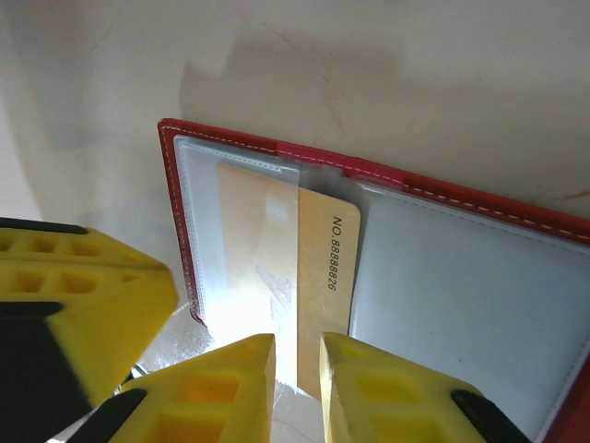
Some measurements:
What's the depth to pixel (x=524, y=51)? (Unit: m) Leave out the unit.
0.067

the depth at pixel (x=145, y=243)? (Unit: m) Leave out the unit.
0.209

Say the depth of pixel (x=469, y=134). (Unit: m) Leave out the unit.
0.078

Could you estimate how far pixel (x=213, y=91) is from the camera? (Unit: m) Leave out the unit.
0.124

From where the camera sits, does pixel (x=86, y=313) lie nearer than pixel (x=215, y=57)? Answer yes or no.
yes

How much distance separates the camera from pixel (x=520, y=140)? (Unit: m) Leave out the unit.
0.073

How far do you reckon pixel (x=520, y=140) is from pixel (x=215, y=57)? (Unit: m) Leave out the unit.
0.093

